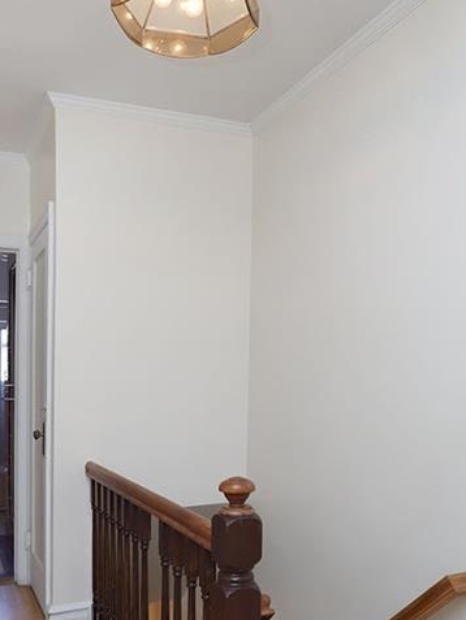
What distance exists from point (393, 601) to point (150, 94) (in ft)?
8.21

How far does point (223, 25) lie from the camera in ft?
6.13

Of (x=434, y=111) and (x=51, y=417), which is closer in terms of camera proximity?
(x=434, y=111)

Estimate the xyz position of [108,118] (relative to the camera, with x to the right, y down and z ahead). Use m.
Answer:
(-0.63, -0.95, 3.26)

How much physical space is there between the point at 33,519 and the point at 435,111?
2.95 metres

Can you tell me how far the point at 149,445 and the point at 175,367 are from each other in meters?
0.43

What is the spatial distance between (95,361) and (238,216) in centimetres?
114

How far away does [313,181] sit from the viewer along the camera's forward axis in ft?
9.81

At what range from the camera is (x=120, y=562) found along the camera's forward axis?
2.53 metres

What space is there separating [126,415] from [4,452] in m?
4.03

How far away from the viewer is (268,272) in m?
3.34

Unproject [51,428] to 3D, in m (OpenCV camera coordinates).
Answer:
(-0.90, 0.58, 3.02)

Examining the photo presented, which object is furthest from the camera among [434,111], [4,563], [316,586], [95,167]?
[4,563]

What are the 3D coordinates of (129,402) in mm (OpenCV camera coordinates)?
(-532, 476, 3173)

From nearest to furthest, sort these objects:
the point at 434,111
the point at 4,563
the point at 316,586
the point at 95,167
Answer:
1. the point at 434,111
2. the point at 316,586
3. the point at 95,167
4. the point at 4,563

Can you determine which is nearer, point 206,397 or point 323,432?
point 323,432

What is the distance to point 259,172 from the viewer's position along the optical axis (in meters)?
3.52

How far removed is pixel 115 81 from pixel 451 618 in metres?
2.61

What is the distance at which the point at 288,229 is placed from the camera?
3183 millimetres

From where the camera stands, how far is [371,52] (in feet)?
8.60

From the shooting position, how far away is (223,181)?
11.6 feet

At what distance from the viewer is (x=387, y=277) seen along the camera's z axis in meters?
2.43

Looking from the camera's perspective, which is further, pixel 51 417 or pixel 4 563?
pixel 4 563
